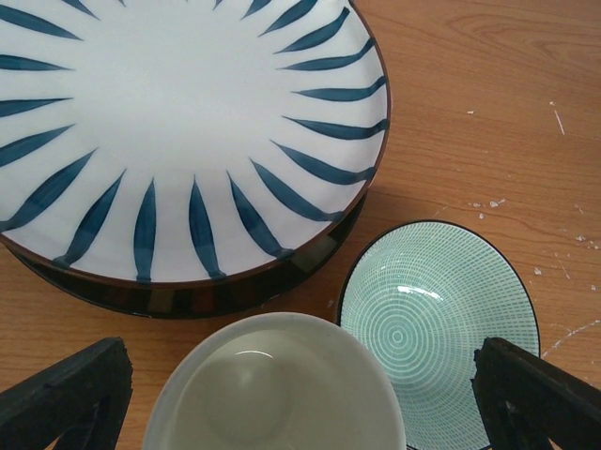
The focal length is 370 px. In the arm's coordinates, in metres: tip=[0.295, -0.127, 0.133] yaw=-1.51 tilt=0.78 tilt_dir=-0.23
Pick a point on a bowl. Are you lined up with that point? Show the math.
Bowl: at (278, 380)
Going straight down, the gripper lands at: (244, 351)
Offset right in the picture ≈ 0.020 m
Offset up in the picture ≈ -0.015 m
Picture right, in the arm's axes = (cos(yaw), sin(yaw)) = (cos(-1.51), sin(-1.51)) = (0.061, -0.998)
Picture up, in the arm's axes = (-sin(yaw), cos(yaw)) = (0.998, 0.061)
Move = offset right × picture right + offset up × picture up = 0.020 × (0.061, -0.998) + (-0.015) × (0.998, 0.061) = (-0.014, -0.021) m
Target = tip + move = (0.295, -0.127) + (-0.014, -0.021) = (0.281, -0.148) m
Length of the move = √((-0.014)² + (-0.021)²) = 0.025 m
Lined up (within 0.02 m)? 0.025 ≥ 0.02, so no
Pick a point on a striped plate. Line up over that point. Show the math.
Striped plate: at (184, 140)
Going straight down, the gripper lands at: (244, 351)
Offset right in the picture ≈ -0.039 m
Offset up in the picture ≈ 0.094 m
Picture right, in the arm's axes = (cos(yaw), sin(yaw)) = (cos(-1.51), sin(-1.51)) = (0.061, -0.998)
Picture up, in the arm's axes = (-sin(yaw), cos(yaw)) = (0.998, 0.061)
Move = offset right × picture right + offset up × picture up = -0.039 × (0.061, -0.998) + 0.094 × (0.998, 0.061) = (0.091, 0.045) m
Target = tip + move = (0.295, -0.127) + (0.091, 0.045) = (0.386, -0.082) m
Length of the move = √(0.091² + 0.045²) = 0.102 m
Lined up to begin with (within 0.02 m)? 0.102 ≥ 0.02, so no
